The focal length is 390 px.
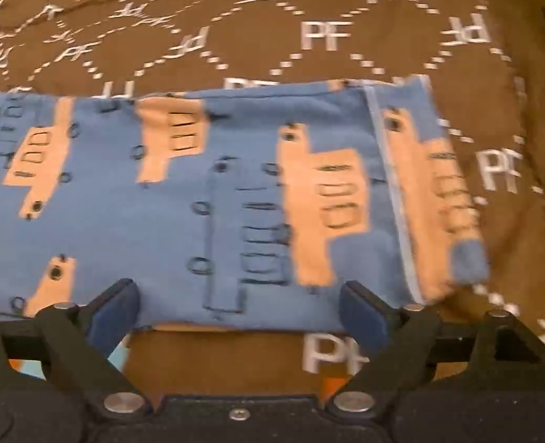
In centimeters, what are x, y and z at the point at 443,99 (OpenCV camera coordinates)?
(10.3, -7.0, 21.1)

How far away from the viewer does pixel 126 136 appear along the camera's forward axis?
228 mm

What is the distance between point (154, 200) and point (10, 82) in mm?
191

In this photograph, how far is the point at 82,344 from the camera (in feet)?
0.243

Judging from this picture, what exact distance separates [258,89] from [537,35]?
0.221 meters

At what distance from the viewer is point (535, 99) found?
0.203m

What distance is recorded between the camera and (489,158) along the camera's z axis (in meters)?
0.192

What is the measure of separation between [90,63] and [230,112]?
0.421 ft

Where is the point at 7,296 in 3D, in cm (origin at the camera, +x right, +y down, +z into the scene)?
(-12.2, 3.7, 15.1)

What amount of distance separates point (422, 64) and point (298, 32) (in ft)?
0.282

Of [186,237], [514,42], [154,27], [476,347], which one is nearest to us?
[476,347]

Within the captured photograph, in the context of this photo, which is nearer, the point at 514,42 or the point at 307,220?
the point at 307,220

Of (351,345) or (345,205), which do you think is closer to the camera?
(351,345)

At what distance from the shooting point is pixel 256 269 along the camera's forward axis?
0.170m

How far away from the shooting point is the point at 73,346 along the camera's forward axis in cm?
7.2

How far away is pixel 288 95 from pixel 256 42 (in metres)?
0.055

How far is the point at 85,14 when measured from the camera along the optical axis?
331 mm

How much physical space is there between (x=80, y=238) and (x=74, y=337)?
121mm

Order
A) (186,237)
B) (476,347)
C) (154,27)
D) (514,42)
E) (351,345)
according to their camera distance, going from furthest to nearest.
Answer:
(154,27), (514,42), (186,237), (351,345), (476,347)

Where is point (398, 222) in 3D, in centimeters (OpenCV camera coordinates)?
(5.7, 0.1, 17.4)

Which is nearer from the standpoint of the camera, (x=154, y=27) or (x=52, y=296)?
(x=52, y=296)

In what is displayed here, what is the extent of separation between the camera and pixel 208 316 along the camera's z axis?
0.150 metres

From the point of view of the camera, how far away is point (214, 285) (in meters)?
0.163
